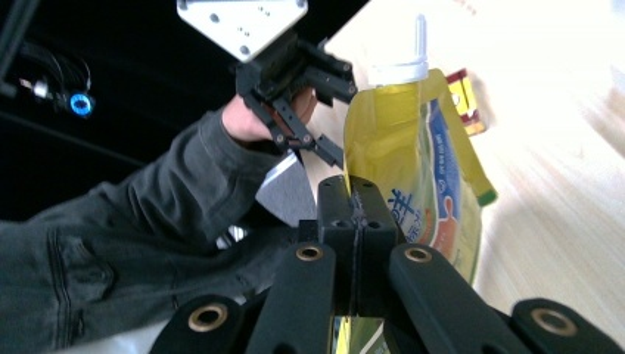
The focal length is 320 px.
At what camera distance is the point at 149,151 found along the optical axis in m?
1.243

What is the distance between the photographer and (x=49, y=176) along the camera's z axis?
105.2cm

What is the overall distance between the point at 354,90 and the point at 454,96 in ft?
0.321

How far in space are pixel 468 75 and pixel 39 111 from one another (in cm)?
125.4

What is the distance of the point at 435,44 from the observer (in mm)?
356

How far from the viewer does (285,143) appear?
27.0 cm

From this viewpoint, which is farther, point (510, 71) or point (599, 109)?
point (510, 71)

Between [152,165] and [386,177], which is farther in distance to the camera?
[152,165]

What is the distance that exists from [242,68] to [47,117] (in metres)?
1.111

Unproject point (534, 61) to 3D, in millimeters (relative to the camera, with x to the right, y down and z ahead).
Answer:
(195, -102, 280)

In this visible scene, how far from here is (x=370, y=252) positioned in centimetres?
8.1

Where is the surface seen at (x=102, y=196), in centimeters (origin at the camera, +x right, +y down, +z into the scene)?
(-29.9, 2.8, 45.4)

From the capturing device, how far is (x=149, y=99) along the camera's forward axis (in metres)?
1.163

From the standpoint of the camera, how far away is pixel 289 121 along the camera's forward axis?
26.7 centimetres

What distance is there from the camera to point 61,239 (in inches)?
15.85

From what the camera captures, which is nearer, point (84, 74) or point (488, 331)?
point (488, 331)

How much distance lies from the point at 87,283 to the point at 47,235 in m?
0.080
